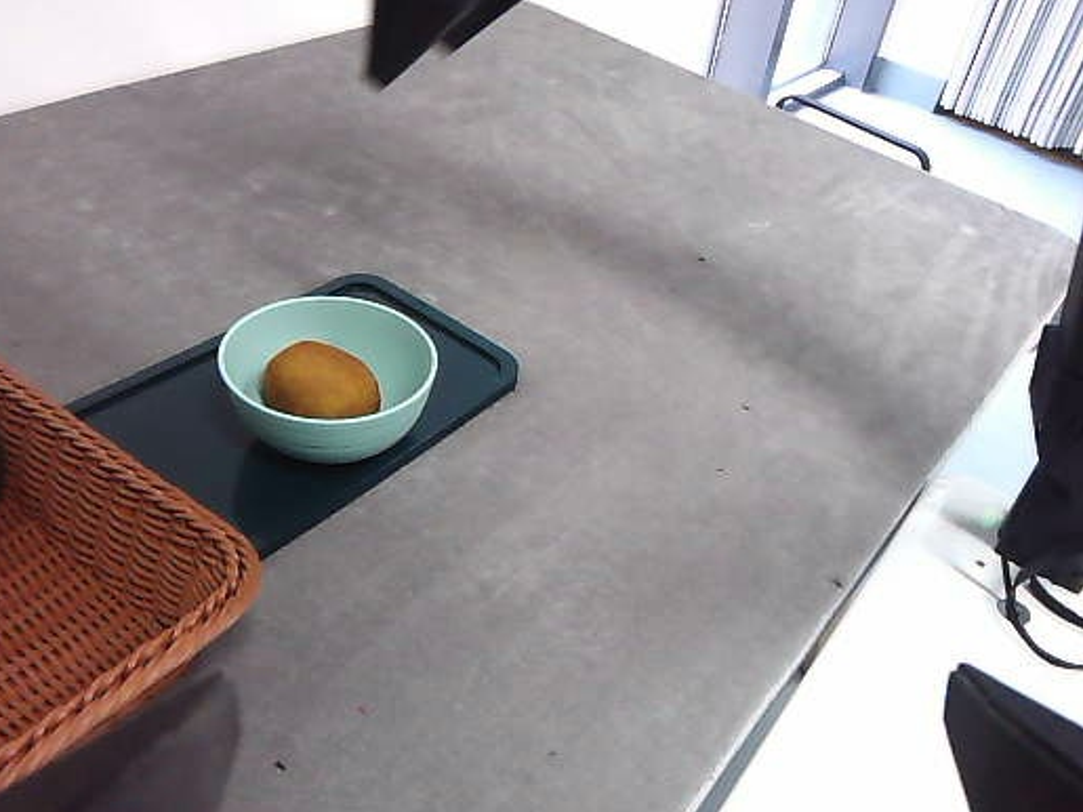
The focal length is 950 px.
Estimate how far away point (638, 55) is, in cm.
114.1
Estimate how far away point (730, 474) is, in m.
0.618
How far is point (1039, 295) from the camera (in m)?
0.870
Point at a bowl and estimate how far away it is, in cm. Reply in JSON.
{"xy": [366, 329], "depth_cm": 59.6}
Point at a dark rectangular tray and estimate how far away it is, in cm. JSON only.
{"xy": [167, 413], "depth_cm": 57.3}
